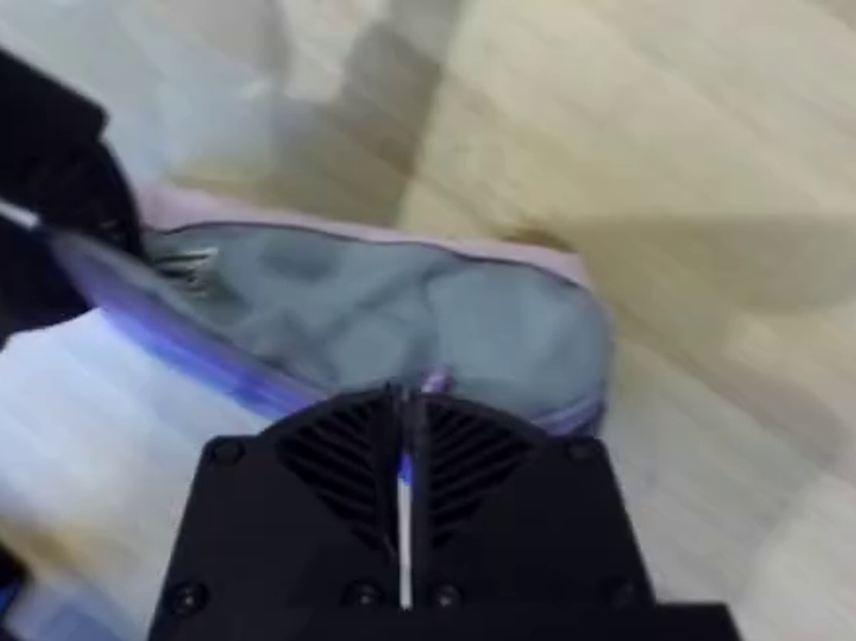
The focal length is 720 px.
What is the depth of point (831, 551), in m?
0.292
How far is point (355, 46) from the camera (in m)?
0.294
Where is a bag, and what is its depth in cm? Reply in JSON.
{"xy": [296, 306], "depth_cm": 25.4}
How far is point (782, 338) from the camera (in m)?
0.283
